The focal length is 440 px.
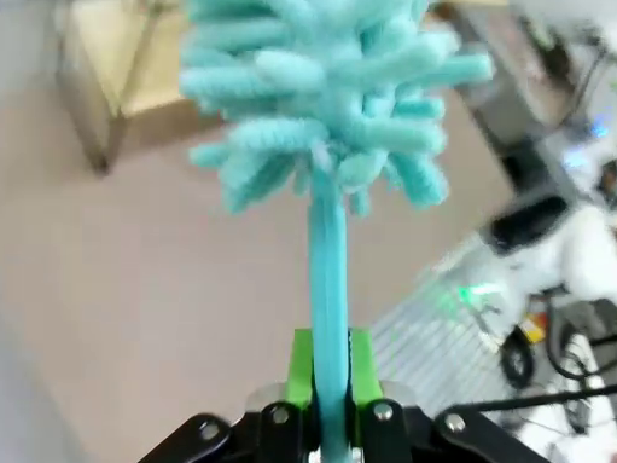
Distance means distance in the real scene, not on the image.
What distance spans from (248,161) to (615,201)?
8.557 ft

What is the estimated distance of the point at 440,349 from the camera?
1.008 meters

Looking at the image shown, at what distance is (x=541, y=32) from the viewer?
2226 millimetres

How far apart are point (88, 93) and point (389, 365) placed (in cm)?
79.5

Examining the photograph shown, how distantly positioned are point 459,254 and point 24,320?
103.3 centimetres

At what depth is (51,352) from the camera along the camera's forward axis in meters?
0.483

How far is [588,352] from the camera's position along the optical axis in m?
1.203

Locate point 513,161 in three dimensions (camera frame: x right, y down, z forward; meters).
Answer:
(1.324, -0.467, 2.607)

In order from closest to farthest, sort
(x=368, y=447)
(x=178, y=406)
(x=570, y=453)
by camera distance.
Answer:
1. (x=368, y=447)
2. (x=178, y=406)
3. (x=570, y=453)

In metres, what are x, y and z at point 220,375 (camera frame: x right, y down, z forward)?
(-0.127, 0.202, 0.591)

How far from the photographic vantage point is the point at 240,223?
2.266 feet

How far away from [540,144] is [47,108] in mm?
1959

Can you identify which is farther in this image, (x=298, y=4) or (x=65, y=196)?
(x=65, y=196)

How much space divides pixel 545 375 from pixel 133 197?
3.929 ft

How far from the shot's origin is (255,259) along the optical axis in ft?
2.238

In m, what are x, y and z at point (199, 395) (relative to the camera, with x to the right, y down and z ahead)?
(-0.153, 0.225, 0.565)

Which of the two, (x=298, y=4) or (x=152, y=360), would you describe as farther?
(x=152, y=360)

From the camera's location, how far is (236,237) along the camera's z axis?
0.677 metres

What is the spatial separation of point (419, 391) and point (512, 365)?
377 mm

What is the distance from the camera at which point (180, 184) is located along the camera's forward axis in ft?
2.156

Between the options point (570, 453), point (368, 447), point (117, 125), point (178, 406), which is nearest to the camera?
point (368, 447)

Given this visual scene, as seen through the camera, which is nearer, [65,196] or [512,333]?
[65,196]

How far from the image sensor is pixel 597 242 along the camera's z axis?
2.805 ft
